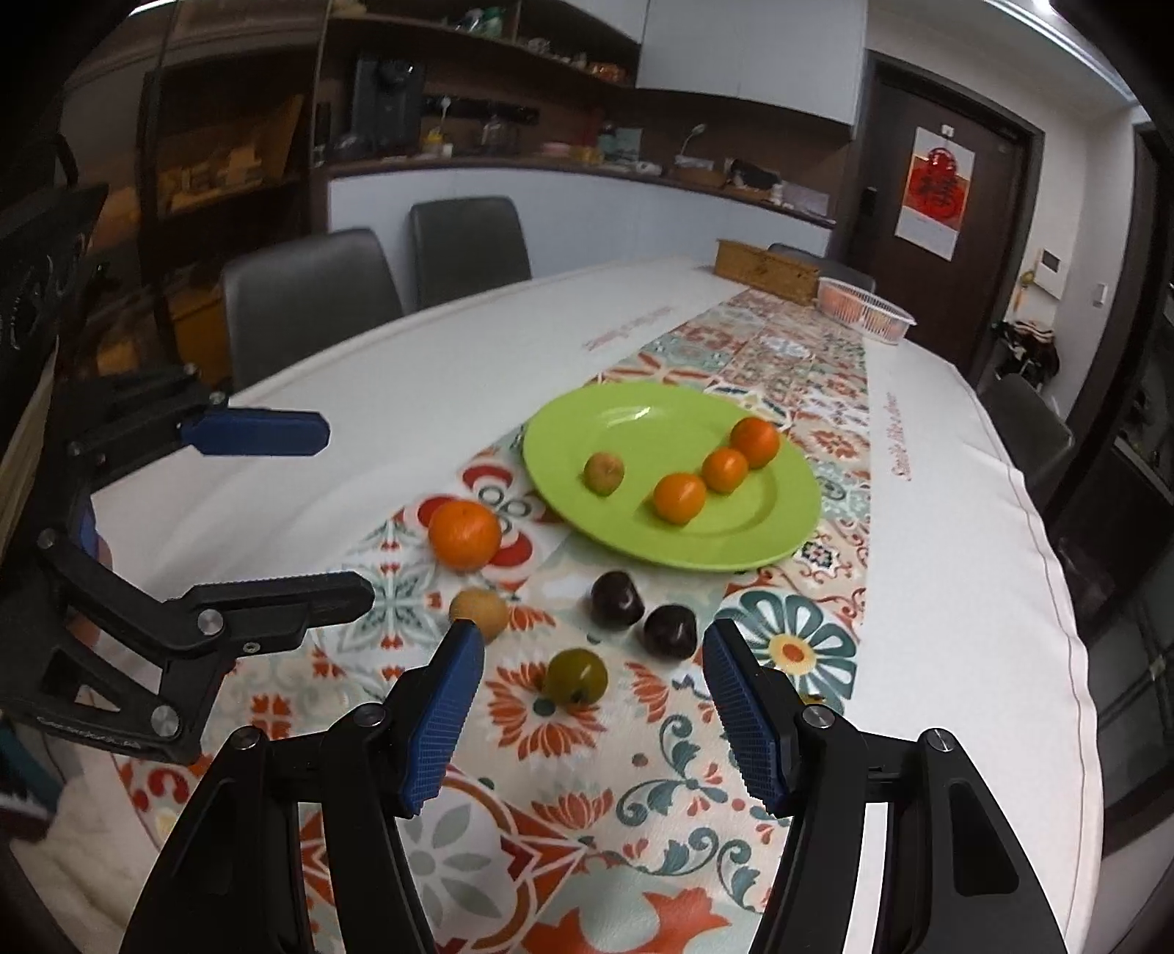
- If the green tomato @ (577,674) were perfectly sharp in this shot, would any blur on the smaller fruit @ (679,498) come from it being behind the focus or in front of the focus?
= behind the focus
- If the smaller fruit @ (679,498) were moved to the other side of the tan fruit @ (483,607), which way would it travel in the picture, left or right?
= left
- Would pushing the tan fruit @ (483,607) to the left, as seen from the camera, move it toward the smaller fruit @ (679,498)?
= no
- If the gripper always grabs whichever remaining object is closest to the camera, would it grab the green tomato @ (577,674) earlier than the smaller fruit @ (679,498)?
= yes
